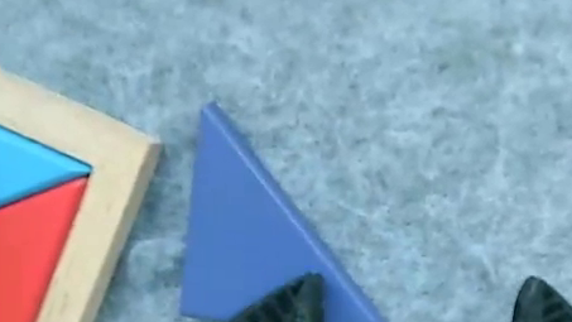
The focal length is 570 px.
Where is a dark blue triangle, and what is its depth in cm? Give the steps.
Pixel: (250, 236)
Edges: (183, 315), (306, 220)
Apparent span = sqrt((306 - 183)^2 + (315 - 220)^2) = 155 px
Physical span: about 3.6 cm
Depth = focal length * physical span / apparent span = 570 * 3.6 / 155 = 13.2 cm
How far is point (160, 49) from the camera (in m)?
0.127
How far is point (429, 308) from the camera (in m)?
0.133
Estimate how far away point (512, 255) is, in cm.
13.0
